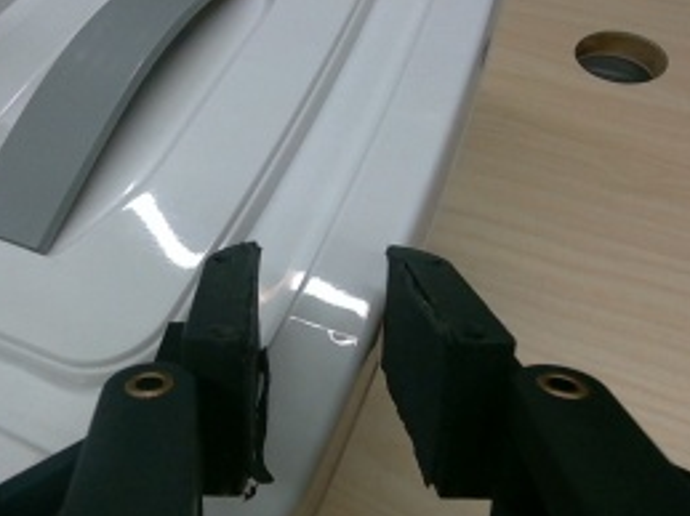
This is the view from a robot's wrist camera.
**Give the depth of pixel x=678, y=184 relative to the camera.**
0.306 m

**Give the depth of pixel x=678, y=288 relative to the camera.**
0.272 m

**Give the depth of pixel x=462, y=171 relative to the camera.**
0.312 m

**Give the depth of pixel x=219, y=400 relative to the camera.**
0.072 m

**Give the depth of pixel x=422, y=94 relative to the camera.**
0.156 m

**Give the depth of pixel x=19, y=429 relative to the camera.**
0.096 m

